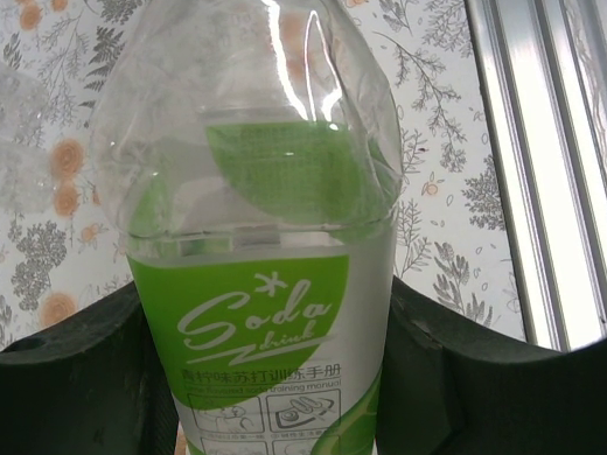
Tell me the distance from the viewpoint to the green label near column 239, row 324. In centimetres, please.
8.3
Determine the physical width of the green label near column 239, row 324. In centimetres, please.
3.5
